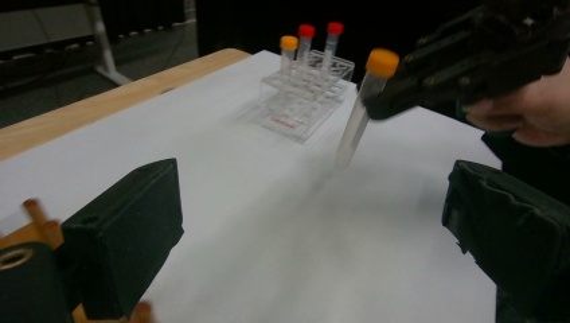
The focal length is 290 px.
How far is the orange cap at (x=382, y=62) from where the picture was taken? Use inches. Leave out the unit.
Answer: 8
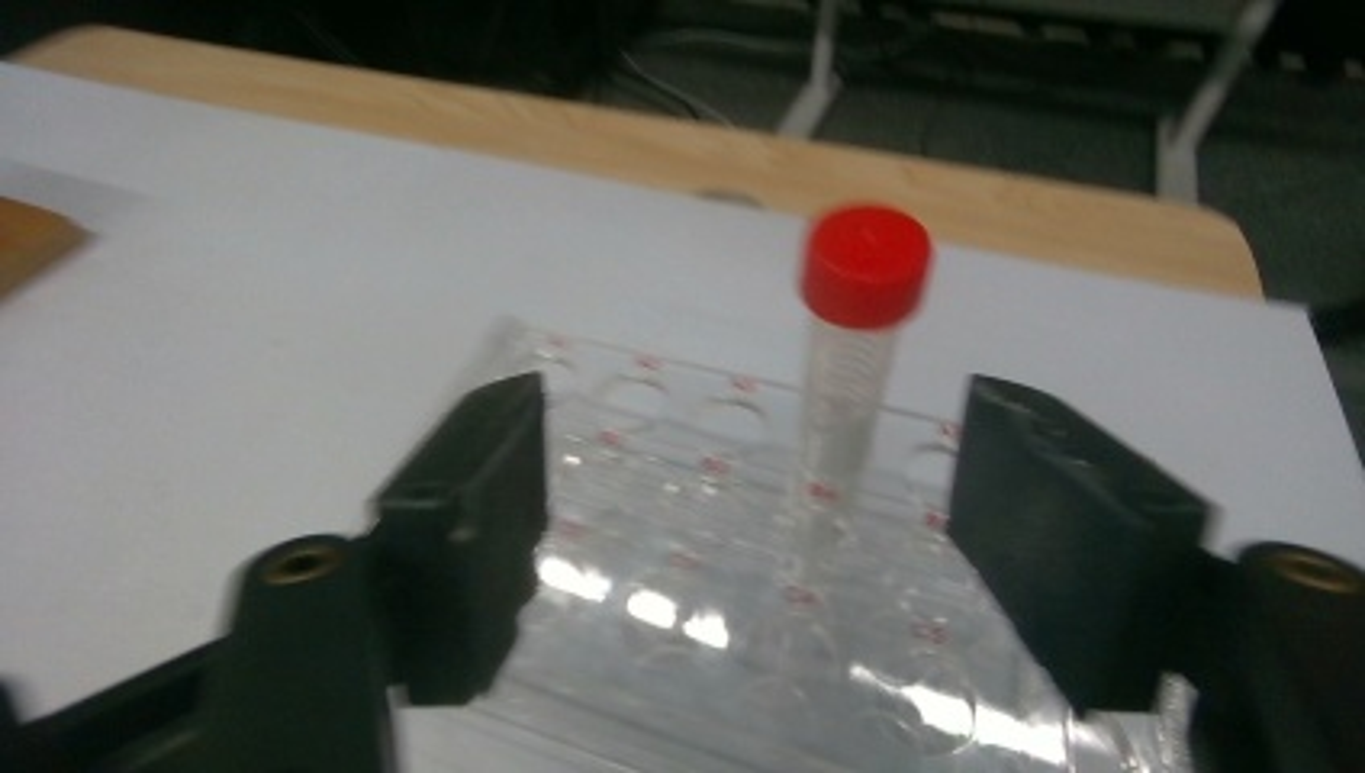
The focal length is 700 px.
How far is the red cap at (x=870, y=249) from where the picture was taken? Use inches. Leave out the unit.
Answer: 4
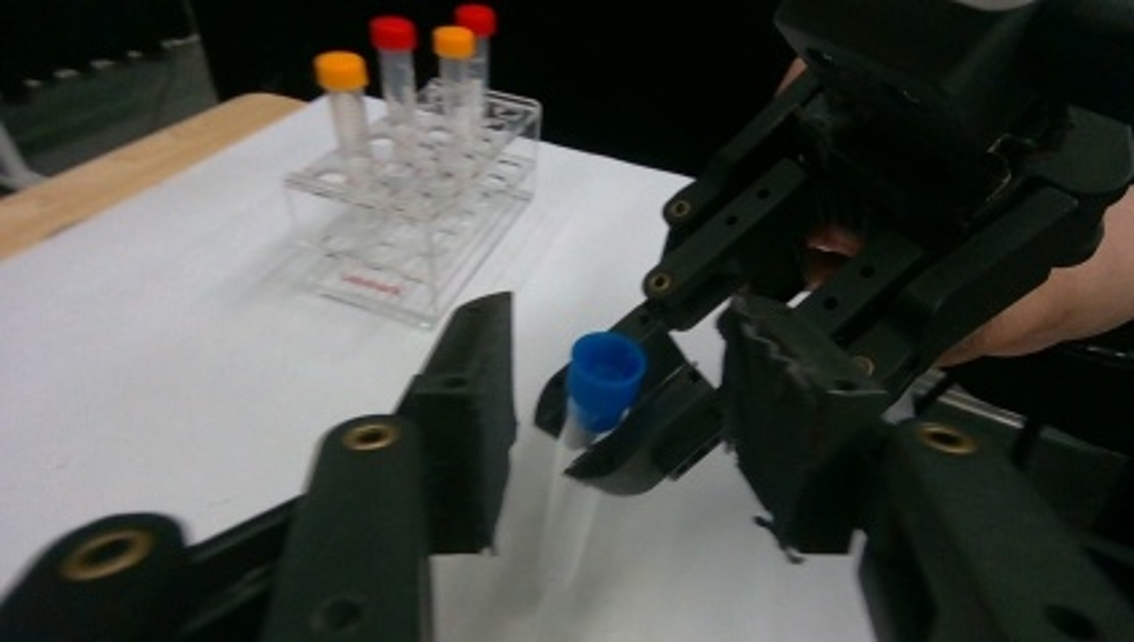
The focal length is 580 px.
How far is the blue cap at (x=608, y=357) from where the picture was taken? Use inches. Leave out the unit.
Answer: 5
